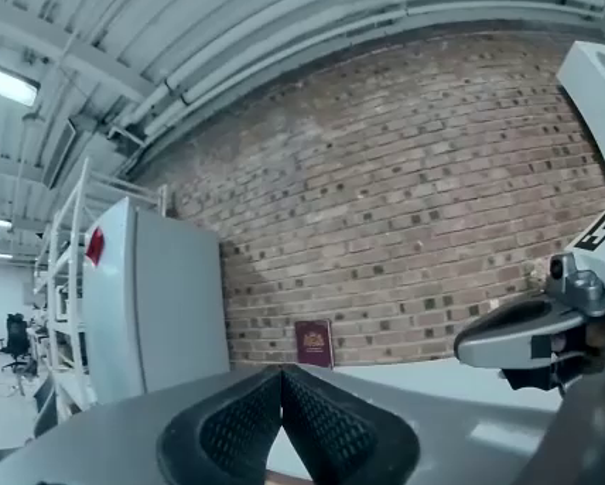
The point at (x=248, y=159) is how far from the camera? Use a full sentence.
The depth at the point at (x=248, y=159) is 1253 mm.
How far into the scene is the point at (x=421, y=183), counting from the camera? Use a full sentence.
In this image, the depth of the point at (x=421, y=183) is roughly 877 mm.
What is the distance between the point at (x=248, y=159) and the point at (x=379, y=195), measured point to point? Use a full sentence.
The 3D distance between the point at (x=248, y=159) and the point at (x=379, y=195) comes to 805 mm.
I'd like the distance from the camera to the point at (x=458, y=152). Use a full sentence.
From the lens, the point at (x=458, y=152) is about 831 mm away.
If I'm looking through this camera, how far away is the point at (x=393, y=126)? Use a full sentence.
The point at (x=393, y=126) appears at a camera distance of 958 mm.
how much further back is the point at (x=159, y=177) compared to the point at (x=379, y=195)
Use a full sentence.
The distance from the camera to the point at (x=159, y=177) exceeds that to the point at (x=379, y=195) by 694 mm.
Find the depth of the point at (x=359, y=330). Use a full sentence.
The point at (x=359, y=330) lies at roughly 872 mm from the camera.
